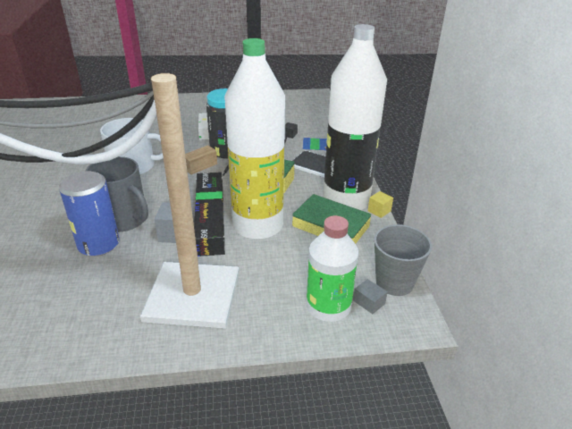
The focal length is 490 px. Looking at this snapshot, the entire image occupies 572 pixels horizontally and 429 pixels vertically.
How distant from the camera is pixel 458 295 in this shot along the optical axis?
1.302m

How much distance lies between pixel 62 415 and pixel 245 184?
3.534 ft

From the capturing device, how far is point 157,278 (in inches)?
28.39

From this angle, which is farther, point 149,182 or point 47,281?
point 149,182

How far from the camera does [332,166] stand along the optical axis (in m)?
0.852

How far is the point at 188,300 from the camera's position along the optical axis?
686 millimetres

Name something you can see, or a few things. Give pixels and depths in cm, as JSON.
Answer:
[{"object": "bottle", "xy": [256, 145], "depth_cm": 71.9}, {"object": "can", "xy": [89, 213], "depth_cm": 72.9}]

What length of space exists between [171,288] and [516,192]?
0.722 m

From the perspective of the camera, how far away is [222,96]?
0.982 m

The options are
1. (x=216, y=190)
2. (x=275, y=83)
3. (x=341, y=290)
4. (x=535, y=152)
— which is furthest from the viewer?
(x=535, y=152)

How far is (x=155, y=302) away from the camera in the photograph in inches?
26.87

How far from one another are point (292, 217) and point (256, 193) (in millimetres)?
98

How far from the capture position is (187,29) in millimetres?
3832

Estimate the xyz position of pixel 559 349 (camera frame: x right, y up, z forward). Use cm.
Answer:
(50.2, -24.8, 90.3)

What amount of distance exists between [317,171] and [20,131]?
0.689m

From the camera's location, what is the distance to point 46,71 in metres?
2.635

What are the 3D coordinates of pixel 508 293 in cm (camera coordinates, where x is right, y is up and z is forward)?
(48.0, -17.0, 106.1)

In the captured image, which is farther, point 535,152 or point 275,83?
point 535,152
